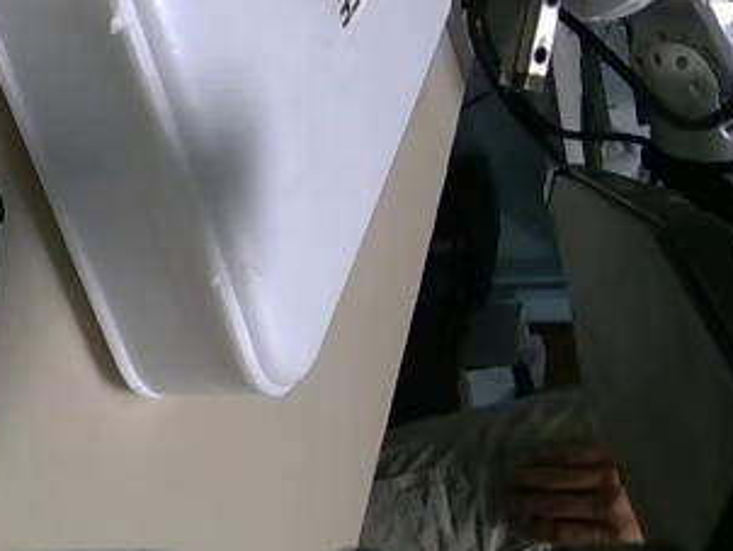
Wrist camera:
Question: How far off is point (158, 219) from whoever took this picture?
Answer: Close to 14.0 centimeters.

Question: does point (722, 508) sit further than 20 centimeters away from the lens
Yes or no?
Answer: No

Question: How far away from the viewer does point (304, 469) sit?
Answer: Roughly 26.2 centimeters.

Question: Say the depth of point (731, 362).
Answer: The camera is 8.6 centimeters from point (731, 362).

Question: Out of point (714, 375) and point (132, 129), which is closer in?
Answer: Point (714, 375), I think.

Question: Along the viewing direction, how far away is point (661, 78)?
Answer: Its depth is about 45.6 centimeters.

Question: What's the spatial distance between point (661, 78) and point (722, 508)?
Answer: They're about 39.8 centimeters apart.

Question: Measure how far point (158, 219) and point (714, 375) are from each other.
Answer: About 8.0 centimeters, straight-line.

